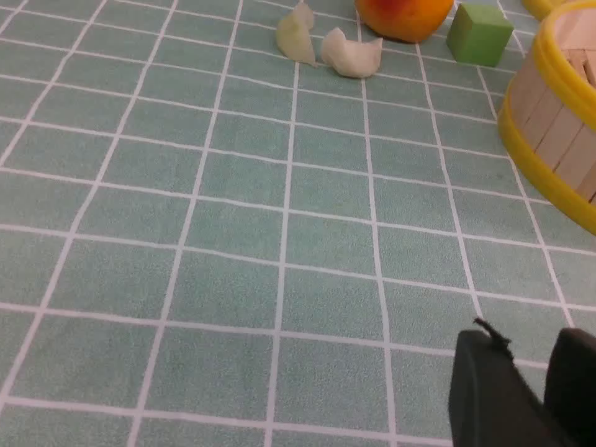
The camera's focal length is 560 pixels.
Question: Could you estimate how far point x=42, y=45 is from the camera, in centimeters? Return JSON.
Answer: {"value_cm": 36.6}

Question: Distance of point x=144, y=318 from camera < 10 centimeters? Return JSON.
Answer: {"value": false}

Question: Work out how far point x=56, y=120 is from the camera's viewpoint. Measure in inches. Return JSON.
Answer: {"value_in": 12.5}

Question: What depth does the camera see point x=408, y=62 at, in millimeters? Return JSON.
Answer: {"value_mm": 435}

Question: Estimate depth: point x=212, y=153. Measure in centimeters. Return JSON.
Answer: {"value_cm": 31.9}

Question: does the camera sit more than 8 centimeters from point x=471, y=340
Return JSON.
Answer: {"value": true}

